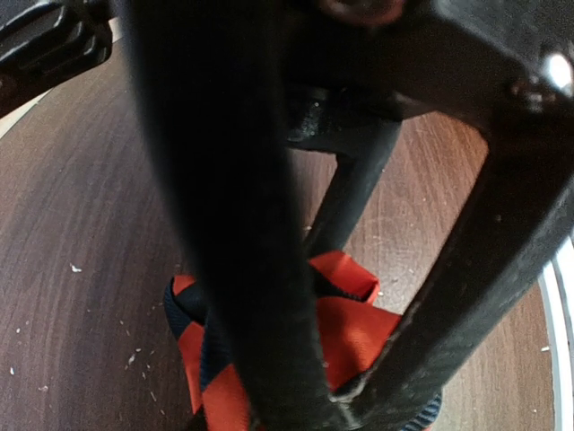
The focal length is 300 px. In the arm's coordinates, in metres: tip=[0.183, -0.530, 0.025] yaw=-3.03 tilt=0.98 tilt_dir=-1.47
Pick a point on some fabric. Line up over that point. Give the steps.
Fabric: at (355, 329)
Where the gripper would land: (297, 381)
Offset right in the picture: about 0.012 m
Offset up in the picture: about 0.012 m
Picture right, in the arm's axes = (cos(yaw), sin(yaw)) = (cos(-3.03), sin(-3.03)) = (-0.994, -0.111)
Picture up, in the arm's axes = (-sin(yaw), cos(yaw)) = (0.111, -0.994)
Move = offset right * picture right + offset up * picture up = 0.012 * (-0.994, -0.111) + 0.012 * (0.111, -0.994) = (-0.011, -0.013) m
New position = tip + move = (0.183, -0.530) + (-0.011, -0.013) = (0.172, -0.543) m
Distance to move = sqrt((-0.011)^2 + (-0.013)^2) = 0.017 m
Lined up to begin with (within 0.02 m)? 0.017 < 0.02, so yes
